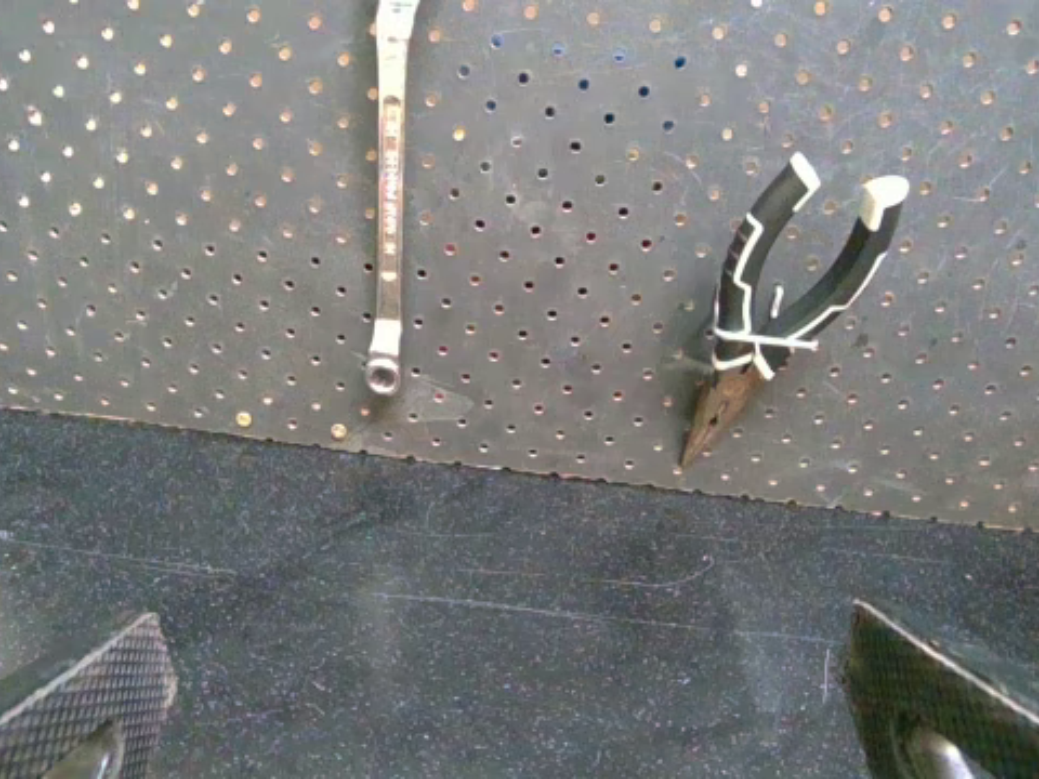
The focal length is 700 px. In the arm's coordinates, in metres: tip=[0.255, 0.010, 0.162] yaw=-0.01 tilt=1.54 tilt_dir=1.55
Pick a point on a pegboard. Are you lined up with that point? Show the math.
Pegboard: pixel (96, 195)
Going straight down, the gripper lands: below the picture
Offset right in the picture ≈ -0.202 m
Offset up in the picture ≈ 0.257 m
Picture right, in the arm's axes = (cos(yaw), sin(yaw)) = (cos(-0.01), sin(-0.01)) = (1.000, -0.010)
Picture up, in the arm's axes = (-sin(yaw), cos(yaw)) = (0.010, 1.000)
Move = offset right × picture right + offset up × picture up = -0.202 × (1.000, -0.010) + 0.257 × (0.010, 1.000) = (-0.199, 0.259) m
New position = tip + move = (0.255, 0.010) + (-0.199, 0.259) = (0.056, 0.269) m
Length of the move = √((-0.199)² + 0.259²) = 0.327 m
Lined up (within 0.02 m)? 0.327 ≥ 0.02, so no
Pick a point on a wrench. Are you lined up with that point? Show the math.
Wrench: pixel (388, 195)
Going straight down, the gripper lands: below the picture
Offset right in the picture ≈ -0.059 m
Offset up in the picture ≈ 0.242 m
Picture right, in the arm's axes = (cos(yaw), sin(yaw)) = (cos(-0.01), sin(-0.01)) = (1.000, -0.010)
Picture up, in the arm's axes = (-sin(yaw), cos(yaw)) = (0.010, 1.000)
Move = offset right × picture right + offset up × picture up = -0.059 × (1.000, -0.010) + 0.242 × (0.010, 1.000) = (-0.057, 0.243) m
New position = tip + move = (0.255, 0.010) + (-0.057, 0.243) = (0.198, 0.253) m
Length of the move = √((-0.057)² + 0.243²) = 0.250 m
Lined up (within 0.02 m)? 0.250 ≥ 0.02, so no
